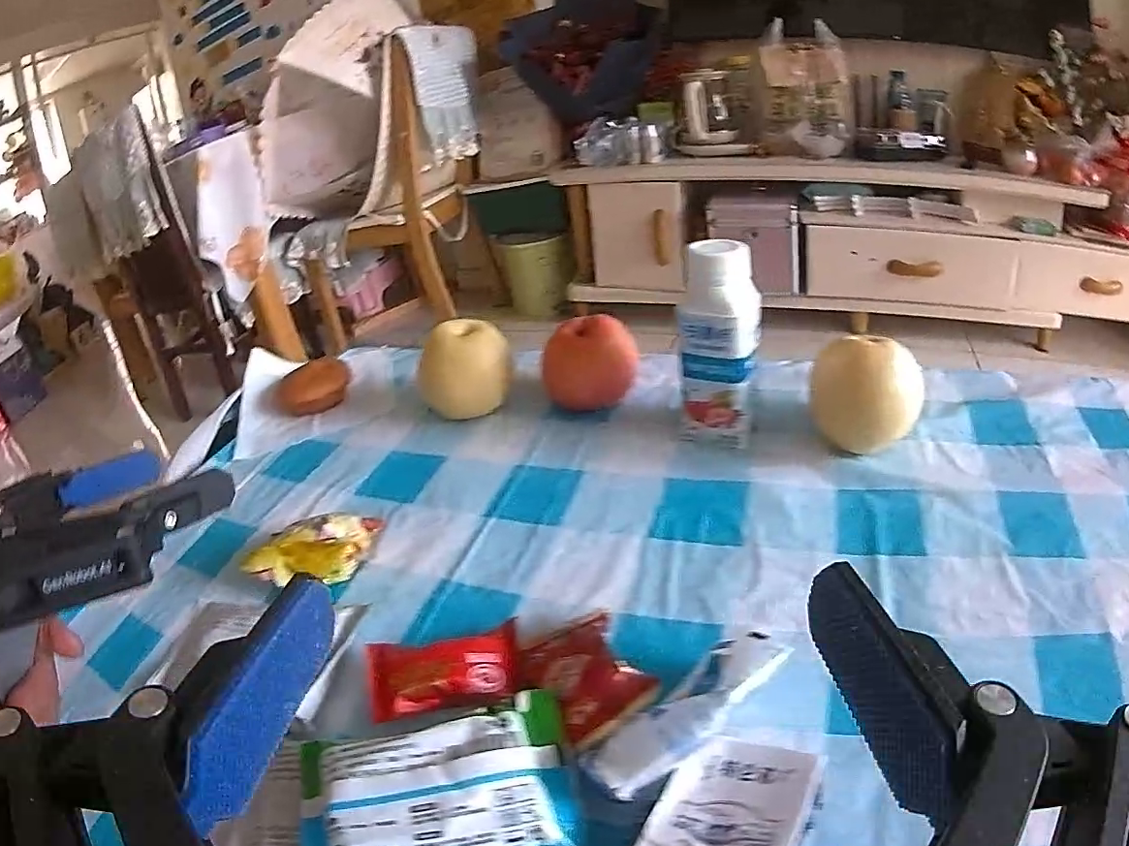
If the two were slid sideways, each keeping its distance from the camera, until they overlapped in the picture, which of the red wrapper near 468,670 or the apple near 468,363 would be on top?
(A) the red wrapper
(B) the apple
A

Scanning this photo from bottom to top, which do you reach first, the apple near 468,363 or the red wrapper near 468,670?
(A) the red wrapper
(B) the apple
A

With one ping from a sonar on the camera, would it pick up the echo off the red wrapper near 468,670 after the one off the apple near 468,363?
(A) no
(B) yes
A

